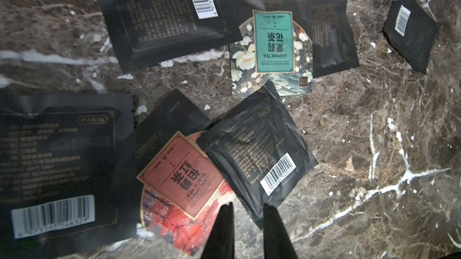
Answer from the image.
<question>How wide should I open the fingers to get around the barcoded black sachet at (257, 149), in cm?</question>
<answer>7.7 centimetres</answer>
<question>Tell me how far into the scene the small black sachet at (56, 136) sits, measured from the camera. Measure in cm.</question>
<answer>10.8 centimetres</answer>
